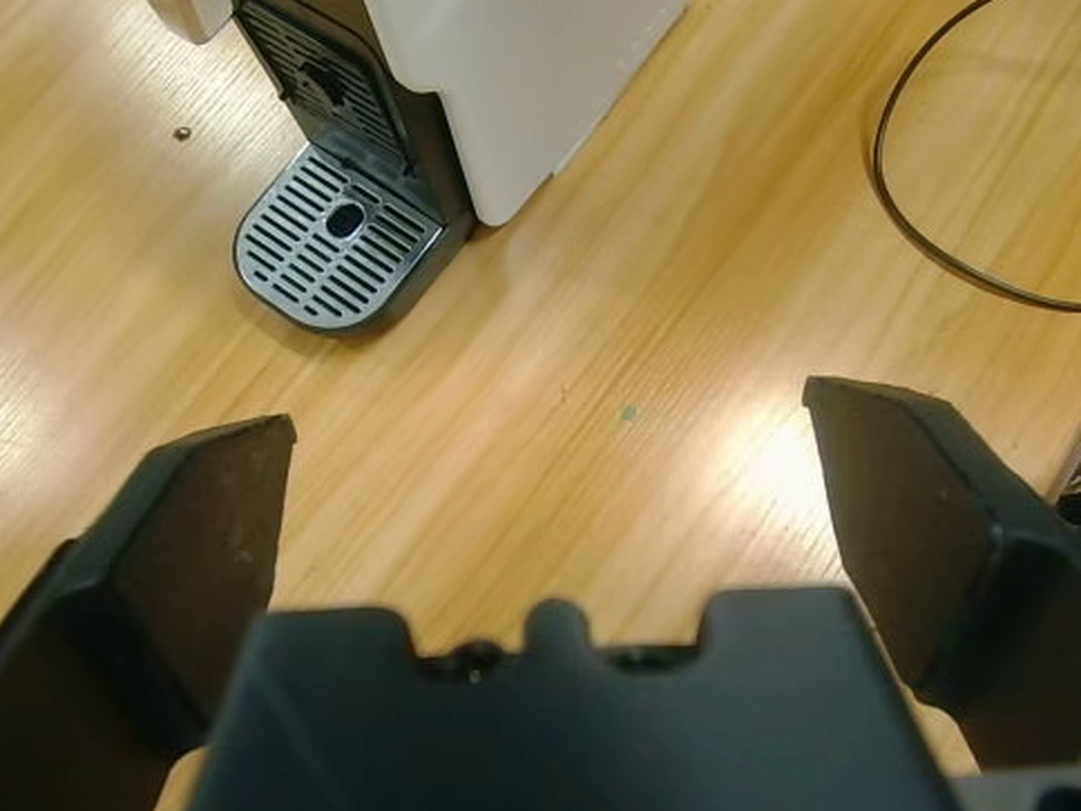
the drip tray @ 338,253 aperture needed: 9 cm
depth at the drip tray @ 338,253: 30 cm
